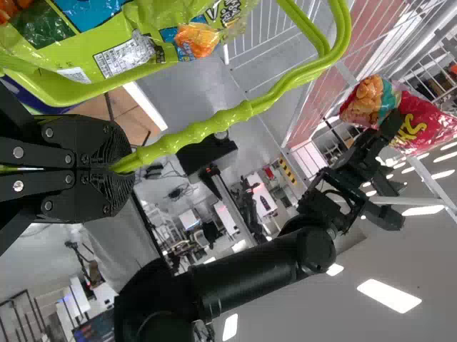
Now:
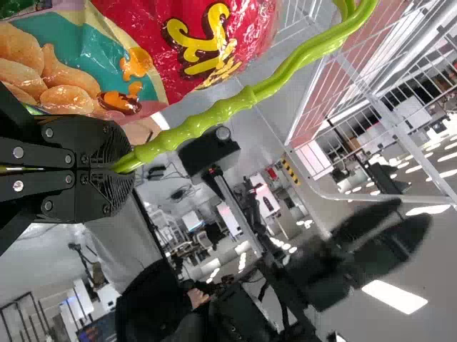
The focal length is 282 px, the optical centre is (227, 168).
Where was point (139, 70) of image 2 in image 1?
moved
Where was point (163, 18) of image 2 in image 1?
moved
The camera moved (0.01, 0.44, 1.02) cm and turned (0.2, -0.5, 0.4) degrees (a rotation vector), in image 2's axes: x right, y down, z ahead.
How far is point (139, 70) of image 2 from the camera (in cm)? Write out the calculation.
Same point in image 1: it moved, so can't triangulate
Estimated depth ≈ 17.2 cm
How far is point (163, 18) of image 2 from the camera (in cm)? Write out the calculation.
Same point in image 1: it moved, so can't triangulate
Estimated depth ≈ 15.2 cm
